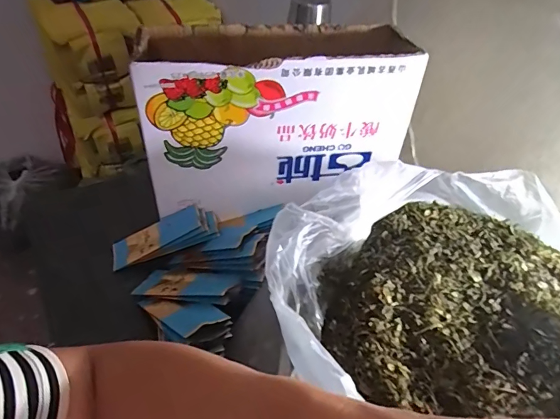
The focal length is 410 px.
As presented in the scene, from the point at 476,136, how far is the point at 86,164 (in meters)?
1.260

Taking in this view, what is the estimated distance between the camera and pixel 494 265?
369mm

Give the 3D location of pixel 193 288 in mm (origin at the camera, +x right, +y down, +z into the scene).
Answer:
(-107, 98, 509)

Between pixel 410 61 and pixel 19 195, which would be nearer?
pixel 410 61

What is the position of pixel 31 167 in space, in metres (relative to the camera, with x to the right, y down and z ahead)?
(-1.008, -0.172, 1.661)

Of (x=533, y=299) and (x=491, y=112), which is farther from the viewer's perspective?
(x=491, y=112)

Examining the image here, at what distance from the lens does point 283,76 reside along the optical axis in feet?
1.567

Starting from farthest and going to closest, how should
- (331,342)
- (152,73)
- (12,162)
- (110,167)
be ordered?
(12,162) → (110,167) → (152,73) → (331,342)

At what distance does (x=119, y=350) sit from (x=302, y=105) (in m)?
0.346

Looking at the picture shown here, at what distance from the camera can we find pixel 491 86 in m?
0.595

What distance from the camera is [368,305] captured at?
34.3cm

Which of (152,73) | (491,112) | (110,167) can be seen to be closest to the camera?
(152,73)

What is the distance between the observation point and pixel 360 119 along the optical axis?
539 millimetres

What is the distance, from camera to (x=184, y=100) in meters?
0.478

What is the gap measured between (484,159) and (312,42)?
30.4 centimetres

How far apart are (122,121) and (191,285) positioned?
0.981 metres

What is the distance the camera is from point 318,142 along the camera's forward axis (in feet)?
1.815

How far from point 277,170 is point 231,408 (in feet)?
1.257

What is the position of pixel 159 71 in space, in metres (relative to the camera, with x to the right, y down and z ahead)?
(-0.131, -0.150, 0.446)

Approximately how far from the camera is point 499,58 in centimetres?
57.3

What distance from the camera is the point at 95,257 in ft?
5.096

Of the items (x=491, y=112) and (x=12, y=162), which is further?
(x=12, y=162)

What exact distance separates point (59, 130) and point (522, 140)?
161.1cm
